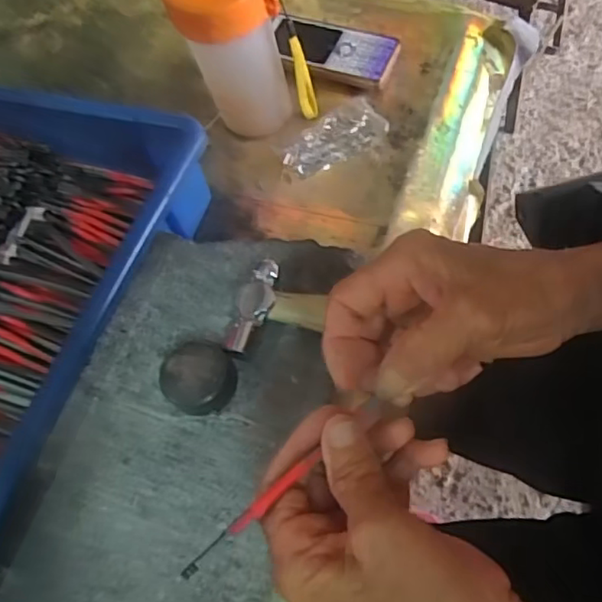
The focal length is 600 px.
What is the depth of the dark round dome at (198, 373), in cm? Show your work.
Opposite edges: (158, 378), (237, 378)
True size ≈ 4.4 cm
Size in pixels = 237 - 158 = 79 px
Distance = focal length * true size / size in pixels = 600 * 4.4 / 79 = 33.4 cm
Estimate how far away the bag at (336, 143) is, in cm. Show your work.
Opposite edges: (282, 160), (389, 124)
True size ≈ 9.2 cm
Size in pixels = sqrt((389 - 282)^2 + (160 - 124)^2) = 113 px
Distance = focal length * true size / size in pixels = 600 * 9.2 / 113 = 48.8 cm
